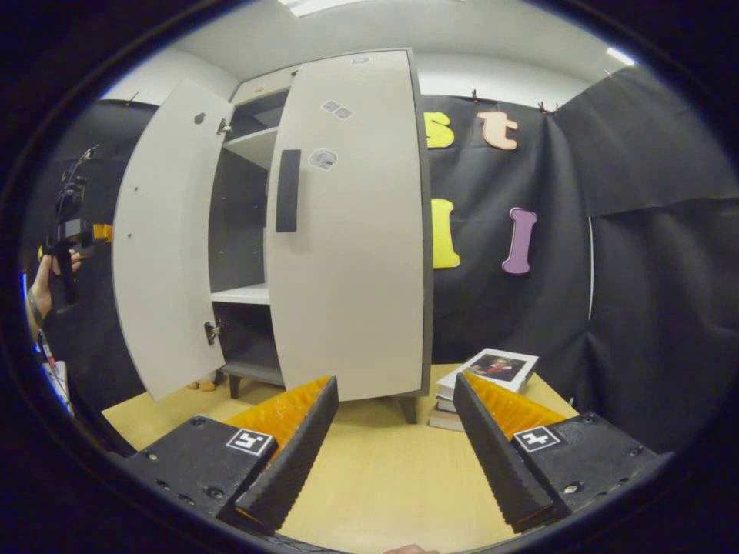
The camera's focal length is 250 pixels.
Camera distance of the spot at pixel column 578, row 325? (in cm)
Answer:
76 cm from the camera.
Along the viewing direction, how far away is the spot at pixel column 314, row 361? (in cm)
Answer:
About 40 cm.
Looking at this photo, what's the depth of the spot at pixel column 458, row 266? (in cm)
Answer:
Depth: 87 cm.
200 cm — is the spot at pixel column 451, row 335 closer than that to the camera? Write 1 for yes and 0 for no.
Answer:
1
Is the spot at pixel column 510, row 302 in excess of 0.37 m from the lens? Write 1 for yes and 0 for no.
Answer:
1
